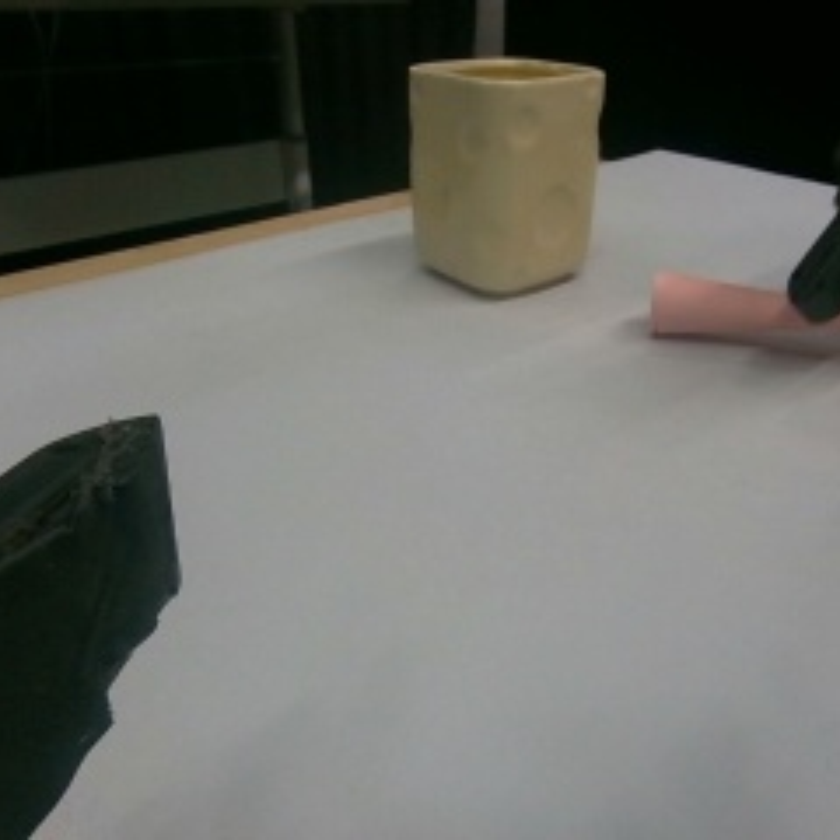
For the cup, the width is 9.8 centimeters.
